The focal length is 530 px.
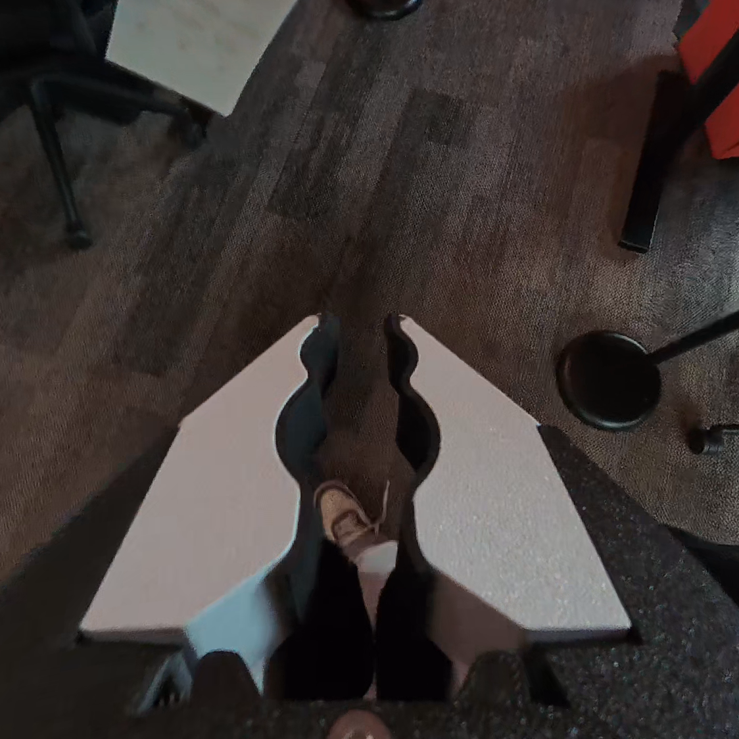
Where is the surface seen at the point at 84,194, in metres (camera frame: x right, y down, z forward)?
(-0.745, -0.455, 1.394)

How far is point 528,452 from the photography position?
9.1 cm

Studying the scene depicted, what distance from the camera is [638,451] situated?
48.93 inches

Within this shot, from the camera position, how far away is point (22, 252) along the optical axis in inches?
52.84

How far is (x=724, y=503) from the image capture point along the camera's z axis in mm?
1214

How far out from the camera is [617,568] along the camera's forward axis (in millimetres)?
71

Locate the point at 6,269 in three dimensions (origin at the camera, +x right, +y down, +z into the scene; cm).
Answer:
(-90.8, -24.9, 132.7)

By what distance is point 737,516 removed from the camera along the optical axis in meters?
1.205

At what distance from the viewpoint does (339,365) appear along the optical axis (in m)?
1.282

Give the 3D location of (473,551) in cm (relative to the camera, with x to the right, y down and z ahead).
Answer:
(1.5, 2.5, 7.3)

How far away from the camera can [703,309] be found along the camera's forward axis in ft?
4.420

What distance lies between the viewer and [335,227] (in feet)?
4.560
